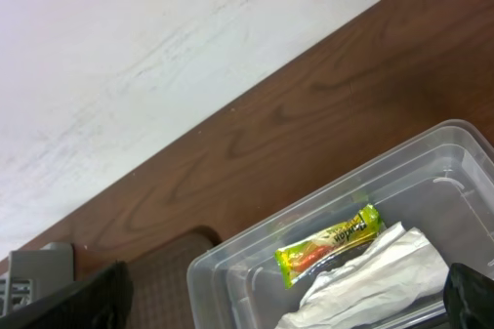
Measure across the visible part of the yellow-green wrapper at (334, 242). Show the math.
Actual span ≈ 12.9 cm
Endpoints: (281, 269), (381, 219)
Span in the image = √((381 − 281)² + (269 − 219)²) = 112 px
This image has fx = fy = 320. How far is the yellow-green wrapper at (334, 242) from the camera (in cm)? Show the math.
Distance from the camera = focal length × actual span / span in the image = 320 × 12.9 / 112 = 36.9 cm
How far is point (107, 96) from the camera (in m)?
0.46
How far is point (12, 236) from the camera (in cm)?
67.1
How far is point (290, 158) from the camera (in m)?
0.45
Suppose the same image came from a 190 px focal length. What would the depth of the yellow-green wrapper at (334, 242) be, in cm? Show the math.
Distance from the camera = focal length × actual span / span in the image = 190 × 12.9 / 112 = 21.9 cm
